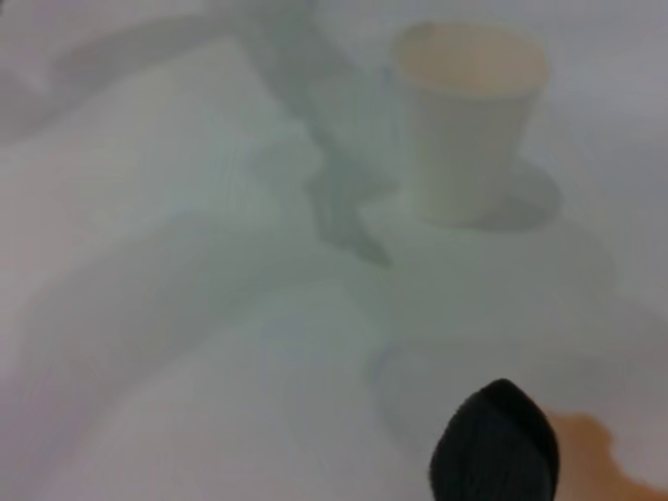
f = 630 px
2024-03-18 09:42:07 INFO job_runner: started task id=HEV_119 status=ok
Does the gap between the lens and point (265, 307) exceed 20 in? no
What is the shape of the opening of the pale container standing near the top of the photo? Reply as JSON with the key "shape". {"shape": "round"}
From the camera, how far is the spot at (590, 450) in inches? 9.7
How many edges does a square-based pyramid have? Eight
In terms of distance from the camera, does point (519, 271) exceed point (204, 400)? yes
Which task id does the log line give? HEV_119
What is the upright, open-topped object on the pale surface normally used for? Holding drinks
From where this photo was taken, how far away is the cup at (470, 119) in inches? 11.3
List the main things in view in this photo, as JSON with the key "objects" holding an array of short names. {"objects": ["whitish cup", "black rounded tip", "orange-brown item", "pale surface"]}
